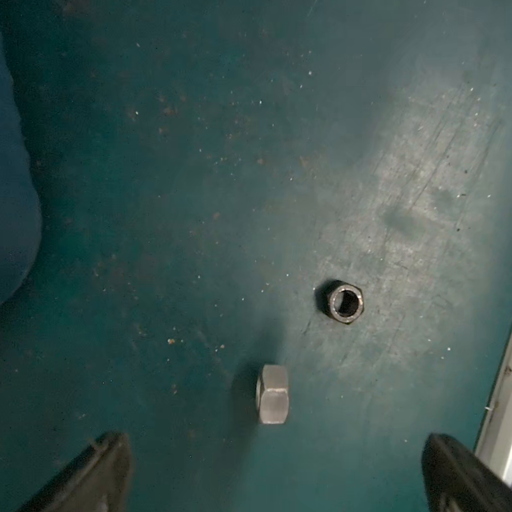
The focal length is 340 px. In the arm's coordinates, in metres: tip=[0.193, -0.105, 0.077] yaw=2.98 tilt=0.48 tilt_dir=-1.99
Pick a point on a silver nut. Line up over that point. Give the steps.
Silver nut: at (273, 402)
Going straight down, the gripper lands at: (262, 389)
Offset right in the picture ≈ 0.004 m
Offset up in the picture ≈ -0.005 m
Picture right, in the arm's axes = (cos(yaw), sin(yaw)) = (cos(2.98), sin(2.98)) = (-0.987, 0.161)
Picture up, in the arm's axes = (-sin(yaw), cos(yaw)) = (-0.161, -0.987)
Move = offset right · picture right + offset up · picture up = 0.004 · (-0.987, 0.161) + (-0.005) · (-0.161, -0.987) = (-0.003, 0.006) m
Target = tip + move = (0.193, -0.105) + (-0.003, 0.006) = (0.190, -0.099) m
Distance to move = √((-0.003)² + 0.006²) = 0.007 m
Already lined up (within 0.02 m)? 0.007 < 0.02, so yes
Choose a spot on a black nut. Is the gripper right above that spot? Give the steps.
Black nut: at (342, 304)
Going straight down, the gripper lands at: (262, 389)
Offset right in the picture ≈ 0.042 m
Offset up in the picture ≈ 0.031 m
Picture right, in the arm's axes = (cos(yaw), sin(yaw)) = (cos(2.98), sin(2.98)) = (-0.987, 0.161)
Picture up, in the arm's axes = (-sin(yaw), cos(yaw)) = (-0.161, -0.987)
Move = offset right · picture right + offset up · picture up = 0.042 · (-0.987, 0.161) + 0.031 · (-0.161, -0.987) = (-0.046, -0.024) m
Target = tip + move = (0.193, -0.105) + (-0.046, -0.024) = (0.147, -0.129) m
Distance to move = √((-0.046)² + (-0.024)²) = 0.052 m
Lined up (within 0.02 m)? 0.052 ≥ 0.02, so no
